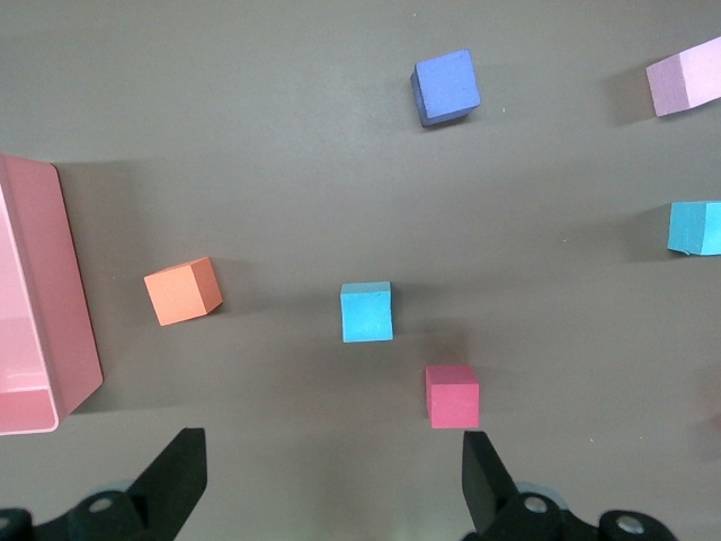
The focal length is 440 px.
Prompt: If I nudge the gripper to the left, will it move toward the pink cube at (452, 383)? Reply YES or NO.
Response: NO

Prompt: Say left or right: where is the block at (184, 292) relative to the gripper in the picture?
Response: Left

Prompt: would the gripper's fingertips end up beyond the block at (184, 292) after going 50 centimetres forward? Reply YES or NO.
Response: YES

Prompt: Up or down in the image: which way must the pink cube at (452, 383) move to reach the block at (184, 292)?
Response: Up

